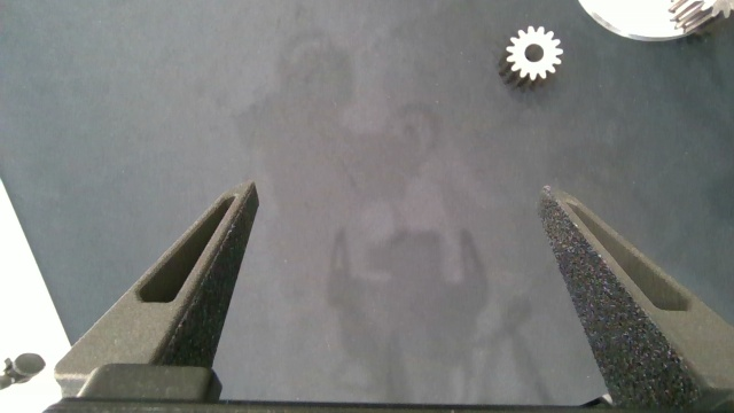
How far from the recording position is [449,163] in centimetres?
31.6

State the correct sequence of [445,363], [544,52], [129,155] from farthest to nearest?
1. [129,155]
2. [445,363]
3. [544,52]

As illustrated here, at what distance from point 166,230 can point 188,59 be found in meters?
0.157

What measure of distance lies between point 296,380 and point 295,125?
0.223 m

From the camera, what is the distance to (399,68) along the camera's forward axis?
321 millimetres

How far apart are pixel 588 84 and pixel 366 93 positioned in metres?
0.186

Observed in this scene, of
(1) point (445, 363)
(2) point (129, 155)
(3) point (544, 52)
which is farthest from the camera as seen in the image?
(2) point (129, 155)

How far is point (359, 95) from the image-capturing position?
1.062 ft

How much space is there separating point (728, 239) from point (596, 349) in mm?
309

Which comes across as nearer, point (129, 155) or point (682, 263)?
point (682, 263)

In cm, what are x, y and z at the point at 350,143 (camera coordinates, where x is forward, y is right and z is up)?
(32.4, -1.4, 5.4)

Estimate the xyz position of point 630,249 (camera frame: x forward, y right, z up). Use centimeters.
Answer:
(9.4, 6.7, -1.1)

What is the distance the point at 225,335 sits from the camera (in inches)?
12.96

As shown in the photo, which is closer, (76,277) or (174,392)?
(174,392)

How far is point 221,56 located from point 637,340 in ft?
1.173

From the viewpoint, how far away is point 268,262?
0.328 meters

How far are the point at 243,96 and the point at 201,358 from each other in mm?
292

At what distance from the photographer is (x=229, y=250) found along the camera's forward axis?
9.9cm

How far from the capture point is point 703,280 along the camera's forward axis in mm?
298

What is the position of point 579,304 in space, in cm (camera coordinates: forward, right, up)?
(10.1, 5.8, -2.7)

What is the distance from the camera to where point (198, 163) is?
0.334 metres

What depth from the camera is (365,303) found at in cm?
32.0

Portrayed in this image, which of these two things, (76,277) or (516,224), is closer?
(516,224)
